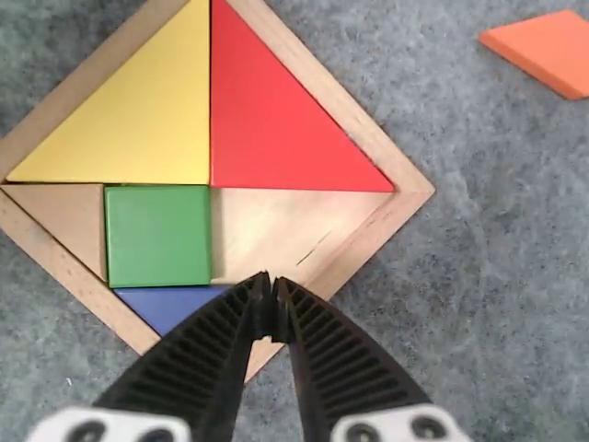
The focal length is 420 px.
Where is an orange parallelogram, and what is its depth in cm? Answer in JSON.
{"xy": [548, 47], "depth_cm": 16.8}
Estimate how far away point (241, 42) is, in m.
0.152
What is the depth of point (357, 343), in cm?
10.2
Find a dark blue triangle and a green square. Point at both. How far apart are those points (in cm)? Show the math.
Dark blue triangle: pixel (161, 305), depth: about 15.6 cm
Green square: pixel (157, 235), depth: about 15.4 cm
Gap in the image plane: about 2.6 cm
Depth gap = 15.6 - 15.4 = 0.2 cm
Straight-line distance = sqrt(gap in the image plane^2 + depth gap^2) = sqrt(2.6^2 + 0.2^2) = 2.6 cm
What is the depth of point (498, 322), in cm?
17.8
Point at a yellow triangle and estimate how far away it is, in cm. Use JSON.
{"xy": [139, 121], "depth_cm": 15.0}
